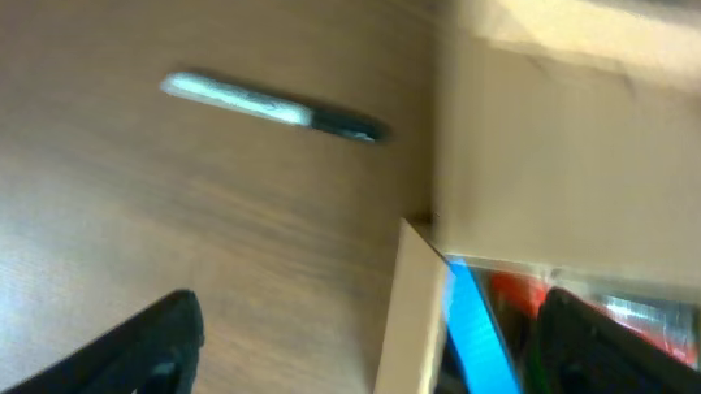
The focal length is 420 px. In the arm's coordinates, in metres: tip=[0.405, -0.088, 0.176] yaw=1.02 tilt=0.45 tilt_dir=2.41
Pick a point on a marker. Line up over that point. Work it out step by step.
Marker: pixel (190, 86)
Spot straight below the gripper: (349, 205)
Error right in the image ≈ -0.100 m
Error up in the image ≈ 0.076 m
Image right, in the arm's axes = (cos(yaw), sin(yaw)) = (cos(1.02), sin(1.02)) = (0.523, 0.852)
Image up, in the arm's axes = (-sin(yaw), cos(yaw)) = (-0.852, 0.523)
Move = error right × image right + error up × image up = -0.100 × (0.523, 0.852) + 0.076 × (-0.852, 0.523) = (-0.117, -0.045) m
Target = tip + move = (0.405, -0.088) + (-0.117, -0.045) = (0.288, -0.133) m
Length of the move = √((-0.117)² + (-0.045)²) = 0.125 m
Lined up to begin with (within 0.02 m)? 0.125 ≥ 0.02, so no
